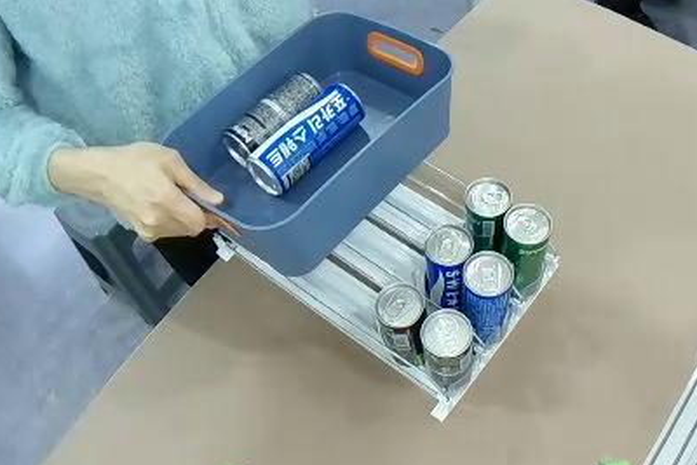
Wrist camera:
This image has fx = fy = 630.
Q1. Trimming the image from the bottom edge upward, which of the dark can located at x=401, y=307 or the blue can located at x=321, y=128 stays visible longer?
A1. the blue can

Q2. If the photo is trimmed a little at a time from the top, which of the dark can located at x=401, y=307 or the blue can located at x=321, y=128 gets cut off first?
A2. the blue can

